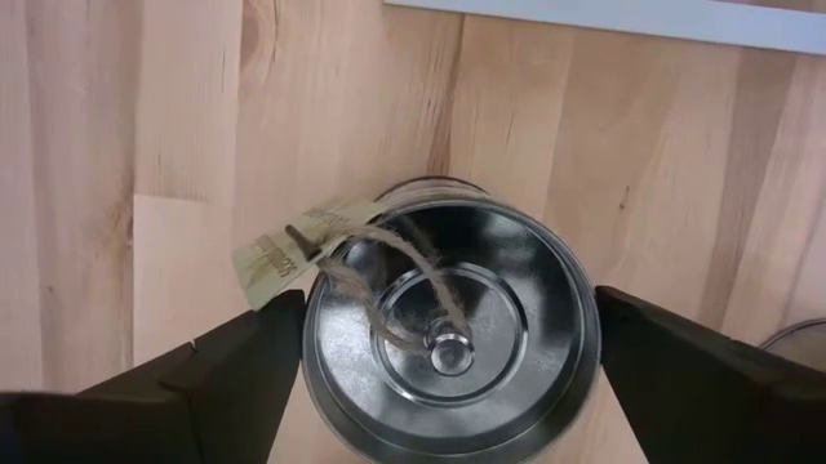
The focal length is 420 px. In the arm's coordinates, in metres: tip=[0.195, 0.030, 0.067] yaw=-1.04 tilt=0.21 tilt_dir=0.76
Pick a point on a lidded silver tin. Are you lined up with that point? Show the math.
Lidded silver tin: at (452, 337)
Spot straight below the gripper: (451, 306)
Offset right in the picture ~ 0.000 m
Offset up in the picture ~ -0.004 m
Picture right, in the arm's axes = (cos(yaw), sin(yaw)) = (cos(-1.04), sin(-1.04)) = (0.506, -0.862)
Picture up, in the arm's axes = (-sin(yaw), cos(yaw)) = (0.862, 0.506)
Move = offset right * picture right + offset up * picture up = 0.000 * (0.506, -0.862) + (-0.004) * (0.862, 0.506) = (-0.003, -0.002) m
Goal = tip + move = (0.195, 0.030) + (-0.003, -0.002) = (0.192, 0.028) m
Distance to move = sqrt((-0.003)**2 + (-0.002)**2) = 0.004 m
Lined up (within 0.02 m)? 0.004 < 0.02, so yes
